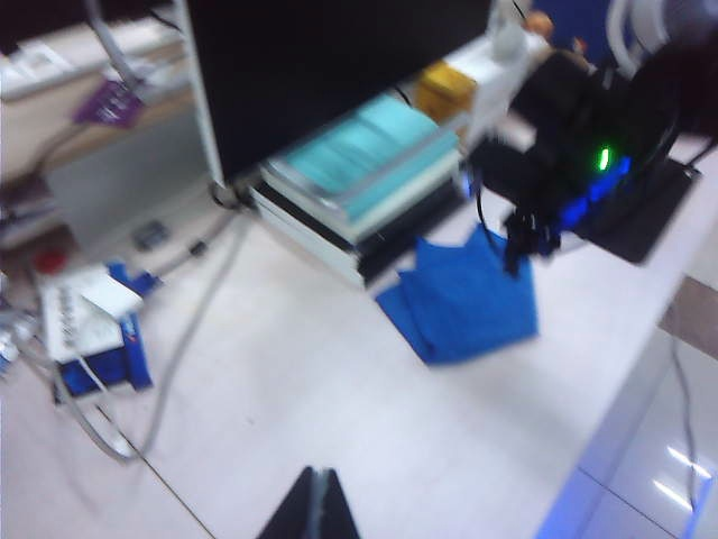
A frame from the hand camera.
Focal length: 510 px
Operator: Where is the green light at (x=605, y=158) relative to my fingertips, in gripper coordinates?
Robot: right: 18.8 centimetres, down: 3.6 centimetres and forward: 32.2 centimetres
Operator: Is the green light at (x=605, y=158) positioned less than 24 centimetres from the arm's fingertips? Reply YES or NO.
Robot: NO
